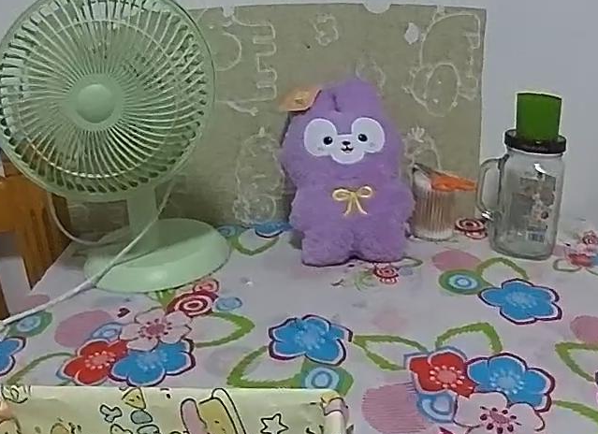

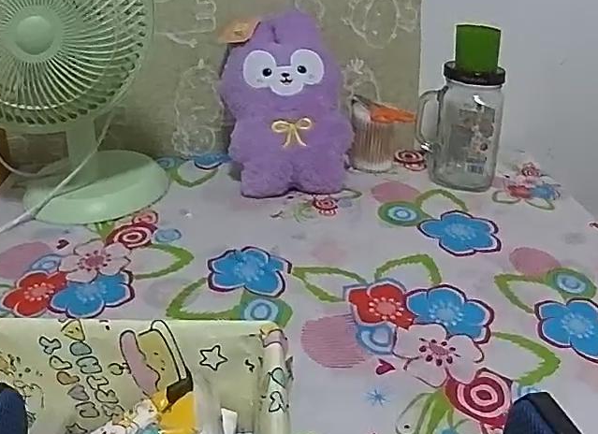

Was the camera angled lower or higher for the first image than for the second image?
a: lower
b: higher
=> b
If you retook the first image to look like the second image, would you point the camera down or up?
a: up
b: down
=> b
